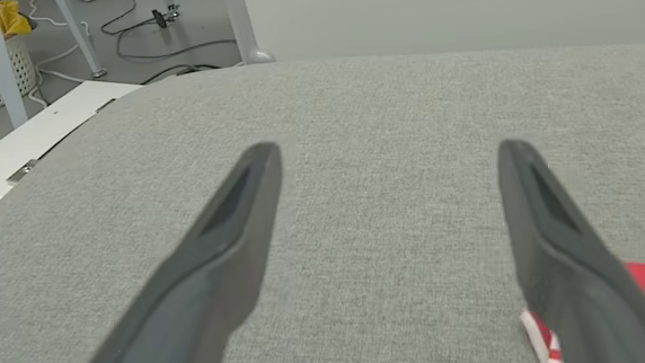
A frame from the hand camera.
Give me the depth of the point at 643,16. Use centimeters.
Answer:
The z-distance from the camera to the point at 643,16 is 57 centimeters.
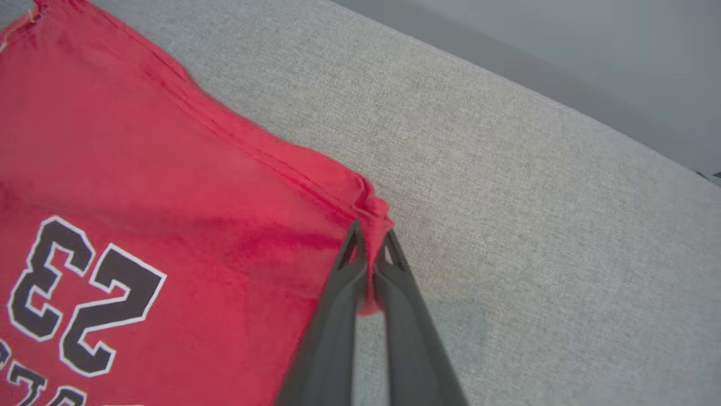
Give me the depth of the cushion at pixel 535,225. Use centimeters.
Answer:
The z-distance from the camera to the cushion at pixel 535,225 is 19 centimeters.
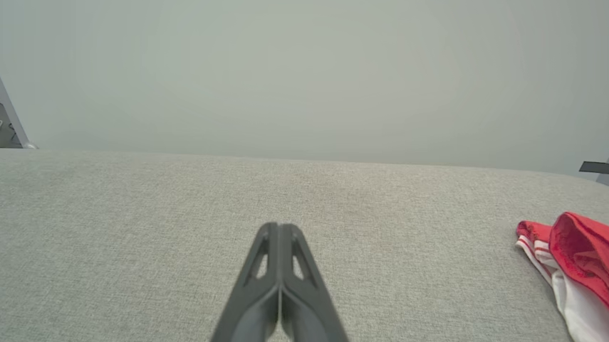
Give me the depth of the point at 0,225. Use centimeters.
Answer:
The z-distance from the camera to the point at 0,225 is 31 centimeters.
